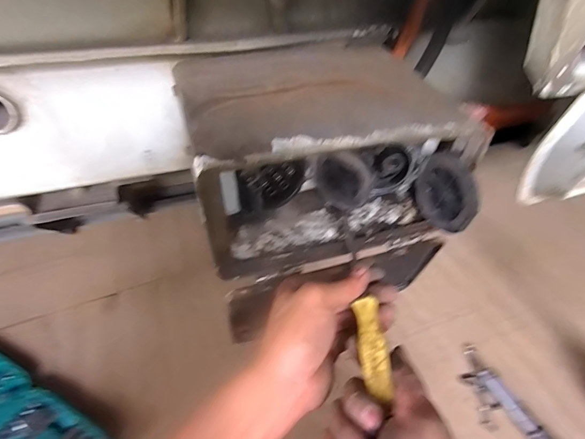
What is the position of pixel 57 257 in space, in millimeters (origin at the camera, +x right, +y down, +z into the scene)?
(-567, 92, 896)

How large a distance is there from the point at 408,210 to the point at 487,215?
1.966ft

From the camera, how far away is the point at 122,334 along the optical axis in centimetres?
73.1

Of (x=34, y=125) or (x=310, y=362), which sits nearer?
(x=310, y=362)

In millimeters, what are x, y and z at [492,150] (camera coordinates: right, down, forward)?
(488, -169, 838)

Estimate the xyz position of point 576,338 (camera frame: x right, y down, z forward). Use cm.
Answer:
(56.8, 23.8, 67.8)

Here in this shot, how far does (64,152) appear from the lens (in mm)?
397

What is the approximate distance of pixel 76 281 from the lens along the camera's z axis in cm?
89.6

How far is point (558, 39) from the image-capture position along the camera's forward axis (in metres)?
0.243

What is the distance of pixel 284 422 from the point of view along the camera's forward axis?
0.823 ft

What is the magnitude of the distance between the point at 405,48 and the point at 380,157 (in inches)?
6.56

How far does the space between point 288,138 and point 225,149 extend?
46mm

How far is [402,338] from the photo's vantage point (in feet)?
2.368

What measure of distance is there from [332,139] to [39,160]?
32.2 cm

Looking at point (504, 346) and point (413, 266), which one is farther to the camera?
point (504, 346)

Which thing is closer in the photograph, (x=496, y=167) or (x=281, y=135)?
(x=281, y=135)

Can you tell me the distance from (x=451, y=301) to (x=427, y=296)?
5.3cm

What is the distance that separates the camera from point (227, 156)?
0.247m

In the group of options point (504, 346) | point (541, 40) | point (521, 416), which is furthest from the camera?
point (504, 346)

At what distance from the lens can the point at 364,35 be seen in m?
0.422

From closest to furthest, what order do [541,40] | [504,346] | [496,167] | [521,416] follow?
[541,40] < [521,416] < [504,346] < [496,167]

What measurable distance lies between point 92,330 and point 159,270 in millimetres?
173

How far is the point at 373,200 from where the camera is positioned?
408 millimetres
